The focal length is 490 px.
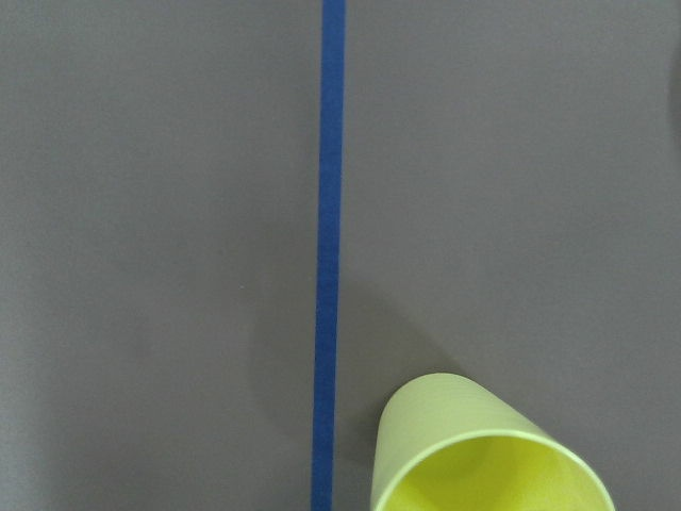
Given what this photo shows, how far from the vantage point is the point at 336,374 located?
0.229 meters

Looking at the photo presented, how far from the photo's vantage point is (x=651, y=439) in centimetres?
23.2

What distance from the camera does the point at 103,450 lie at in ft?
0.762

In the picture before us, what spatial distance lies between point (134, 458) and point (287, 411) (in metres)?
0.076

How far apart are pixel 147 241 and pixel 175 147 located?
4.4 centimetres

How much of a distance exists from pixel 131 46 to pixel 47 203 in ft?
0.260

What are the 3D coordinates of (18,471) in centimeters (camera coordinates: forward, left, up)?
(23.3, 15.3, -10.1)

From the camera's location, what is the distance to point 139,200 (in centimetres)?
22.2

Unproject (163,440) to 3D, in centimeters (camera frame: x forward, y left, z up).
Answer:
(23.2, 8.3, -8.5)

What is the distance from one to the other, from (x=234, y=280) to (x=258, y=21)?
0.114 meters

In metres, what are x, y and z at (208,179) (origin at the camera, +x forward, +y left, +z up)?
(0.221, 0.059, 0.035)

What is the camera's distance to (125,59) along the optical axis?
21.6cm

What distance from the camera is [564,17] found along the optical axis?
214mm

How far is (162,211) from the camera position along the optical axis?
222mm

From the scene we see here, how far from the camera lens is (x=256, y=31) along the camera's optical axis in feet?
0.704

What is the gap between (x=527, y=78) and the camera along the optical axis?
0.709 feet

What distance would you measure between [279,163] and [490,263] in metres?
0.105

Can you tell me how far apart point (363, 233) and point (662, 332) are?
5.72 inches
